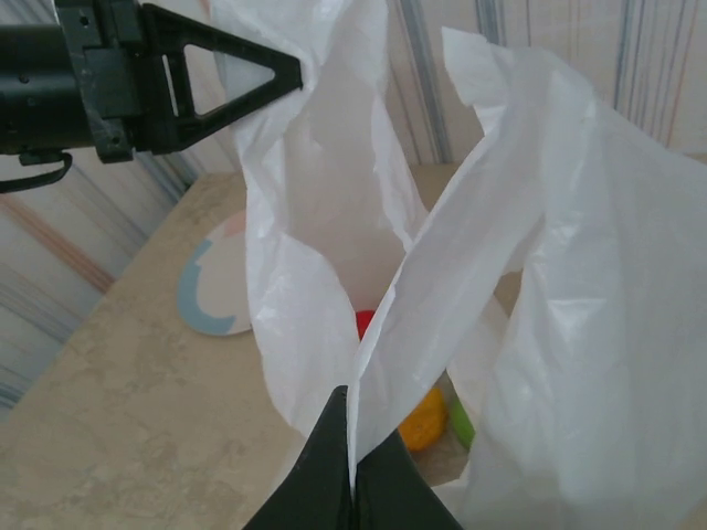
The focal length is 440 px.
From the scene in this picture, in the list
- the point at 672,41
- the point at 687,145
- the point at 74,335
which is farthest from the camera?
the point at 74,335

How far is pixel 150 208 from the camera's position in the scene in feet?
2.83

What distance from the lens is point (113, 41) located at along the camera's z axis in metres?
0.17

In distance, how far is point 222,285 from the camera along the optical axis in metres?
0.63

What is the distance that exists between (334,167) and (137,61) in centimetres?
12.0

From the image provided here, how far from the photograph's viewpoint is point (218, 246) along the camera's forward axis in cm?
69.4

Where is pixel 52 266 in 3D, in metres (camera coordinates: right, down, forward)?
(-0.496, 0.007, 0.717)

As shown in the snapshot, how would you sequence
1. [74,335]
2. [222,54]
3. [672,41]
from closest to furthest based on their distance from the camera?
[222,54]
[672,41]
[74,335]

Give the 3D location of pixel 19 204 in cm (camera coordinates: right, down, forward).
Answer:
(-51.4, -8.9, 66.9)

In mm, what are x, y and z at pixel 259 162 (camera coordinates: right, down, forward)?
(-53, -58, 252)

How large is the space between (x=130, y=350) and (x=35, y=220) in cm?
28.2

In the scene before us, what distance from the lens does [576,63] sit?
0.46 m

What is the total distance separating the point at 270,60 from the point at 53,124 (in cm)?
10.9

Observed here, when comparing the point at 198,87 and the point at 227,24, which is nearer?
the point at 227,24

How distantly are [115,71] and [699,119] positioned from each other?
556 millimetres

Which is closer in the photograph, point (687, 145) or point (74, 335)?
point (687, 145)

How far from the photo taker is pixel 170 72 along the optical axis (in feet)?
0.68

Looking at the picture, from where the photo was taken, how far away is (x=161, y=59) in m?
0.20

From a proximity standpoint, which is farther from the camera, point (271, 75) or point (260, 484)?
point (260, 484)

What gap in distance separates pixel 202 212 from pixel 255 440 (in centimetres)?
46.2

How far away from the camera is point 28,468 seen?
21.23 inches

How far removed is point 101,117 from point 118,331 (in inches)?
21.85

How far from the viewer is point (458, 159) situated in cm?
62.0
